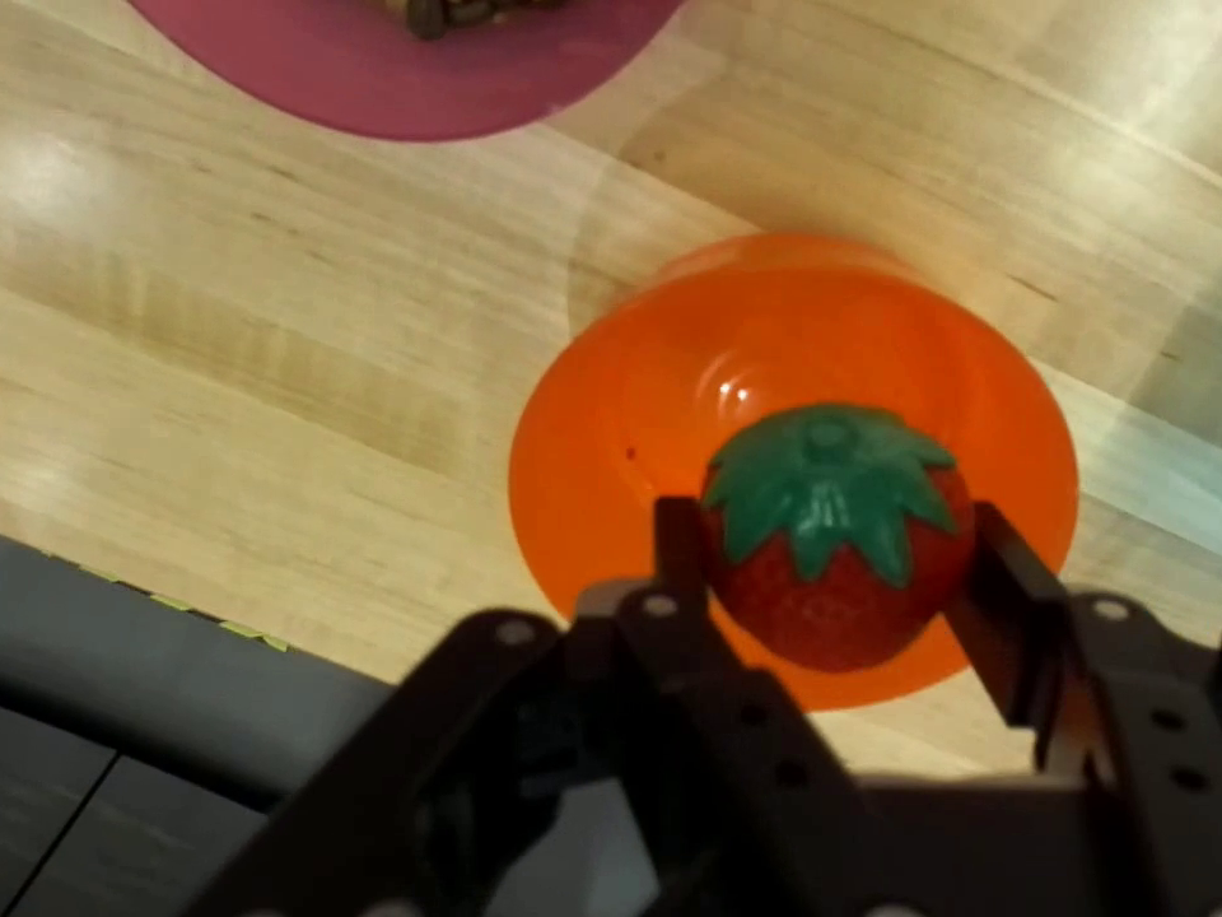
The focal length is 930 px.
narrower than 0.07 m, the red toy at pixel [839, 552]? yes
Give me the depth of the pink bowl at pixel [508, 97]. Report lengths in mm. That's 174 mm.
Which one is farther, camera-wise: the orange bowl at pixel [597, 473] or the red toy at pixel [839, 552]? I think the orange bowl.
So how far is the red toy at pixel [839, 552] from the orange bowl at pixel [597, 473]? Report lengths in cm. Looks like 11.5 cm.
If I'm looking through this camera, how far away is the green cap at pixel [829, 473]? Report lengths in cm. I'd say 13.9 cm.
